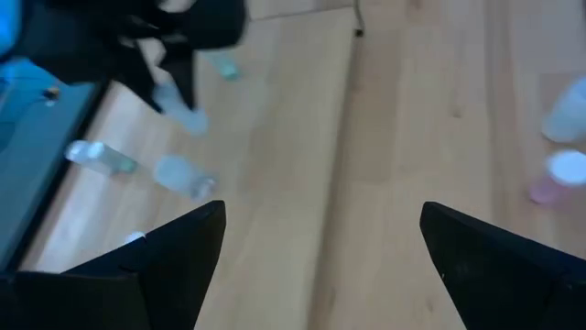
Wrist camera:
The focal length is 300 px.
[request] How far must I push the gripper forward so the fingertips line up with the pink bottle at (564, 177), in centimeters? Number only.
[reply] 10.8
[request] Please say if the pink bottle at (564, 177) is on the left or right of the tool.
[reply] right
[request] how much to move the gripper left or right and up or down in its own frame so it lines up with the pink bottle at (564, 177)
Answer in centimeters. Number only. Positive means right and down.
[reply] [19.0, 2.6]
